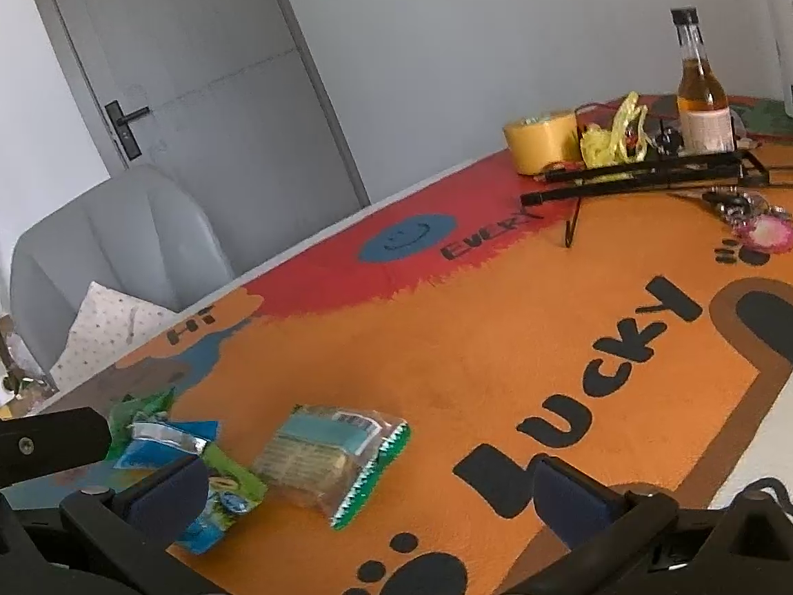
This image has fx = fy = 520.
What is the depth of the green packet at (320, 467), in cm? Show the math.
Actual size ≈ 5.2 cm
Edge pixels: (296, 502), (360, 410)
Apparent size = √((360 - 296)² + (502 - 410)²) = 112 px
Depth = focal length × actual size / apparent size = 520 × 5.2 / 112 = 24.1 cm
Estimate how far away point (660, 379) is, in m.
0.212
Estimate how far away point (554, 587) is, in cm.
6.1
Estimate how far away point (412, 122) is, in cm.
146.3
